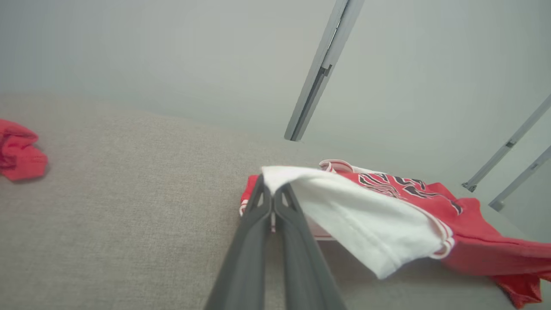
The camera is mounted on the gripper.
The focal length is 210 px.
The surface at (273, 49) vs the surface at (489, 172): is the first one nearer the camera?

yep

From the camera, how far is the surface at (353, 33)? I need it in centimetres.

58.2 cm

How far away from the viewer does the surface at (501, 73) sit? I need it in centimetres.

71.2 cm

depth from camera for the surface at (195, 136)
I need it in centimetres.

31.3 cm

Tell me the distance from the camera to the surface at (236, 40). I need it in centimetres.

53.5 cm

